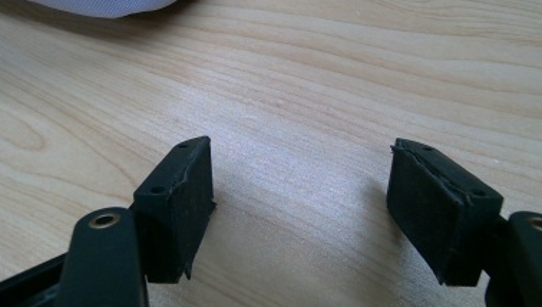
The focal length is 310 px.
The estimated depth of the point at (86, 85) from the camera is 13.1 centimetres.
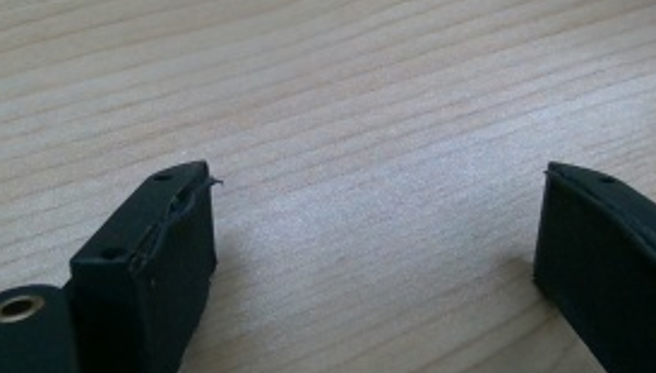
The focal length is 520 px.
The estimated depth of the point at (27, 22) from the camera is 13.7 centimetres.
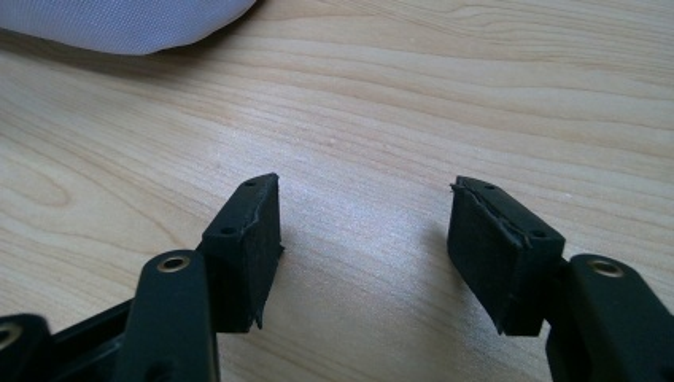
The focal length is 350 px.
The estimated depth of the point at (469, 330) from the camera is 9.5 centimetres.
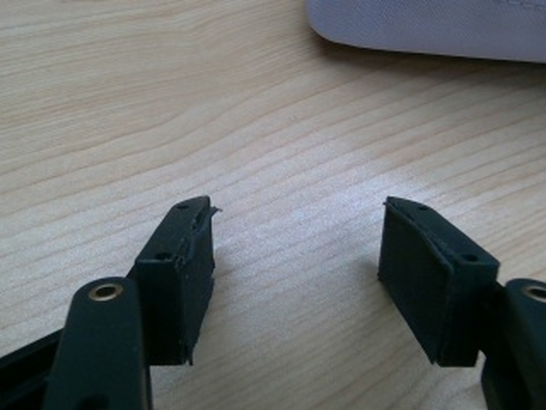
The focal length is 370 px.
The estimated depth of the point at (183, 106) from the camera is 14.1 centimetres.
